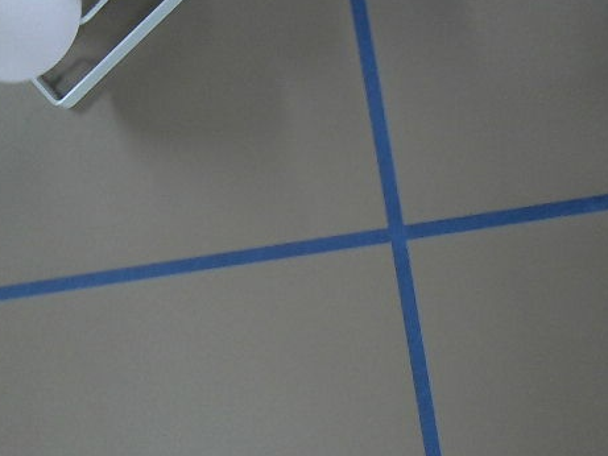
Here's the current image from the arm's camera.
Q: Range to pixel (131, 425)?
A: Roughly 41.8 cm from the viewpoint.
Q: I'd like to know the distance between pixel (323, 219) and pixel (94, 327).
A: My estimate is 17.4 cm.
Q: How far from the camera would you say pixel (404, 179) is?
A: 38.9 cm.
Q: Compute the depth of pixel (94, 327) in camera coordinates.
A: The depth is 42.1 cm.
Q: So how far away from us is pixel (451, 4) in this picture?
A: 38.2 cm from the camera.
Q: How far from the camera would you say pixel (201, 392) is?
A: 41.0 cm, roughly.
